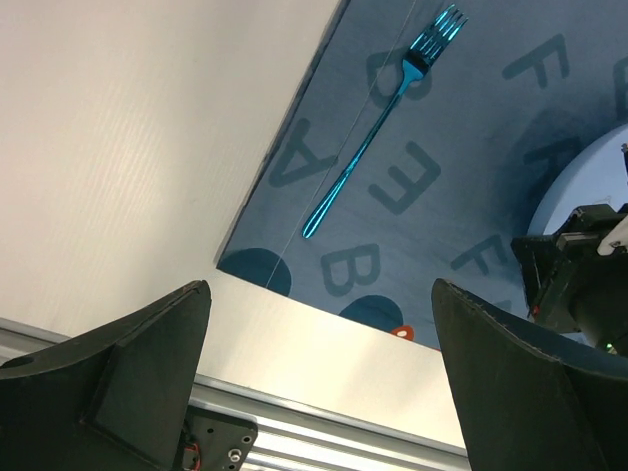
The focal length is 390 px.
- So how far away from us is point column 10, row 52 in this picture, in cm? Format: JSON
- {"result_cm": 27.0}
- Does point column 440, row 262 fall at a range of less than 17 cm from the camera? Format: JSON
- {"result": false}
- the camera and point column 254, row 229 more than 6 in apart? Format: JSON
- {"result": true}
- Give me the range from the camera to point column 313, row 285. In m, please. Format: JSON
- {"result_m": 0.366}
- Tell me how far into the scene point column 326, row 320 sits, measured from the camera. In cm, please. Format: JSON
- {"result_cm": 38.5}
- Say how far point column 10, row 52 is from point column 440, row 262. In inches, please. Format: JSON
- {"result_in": 15.1}
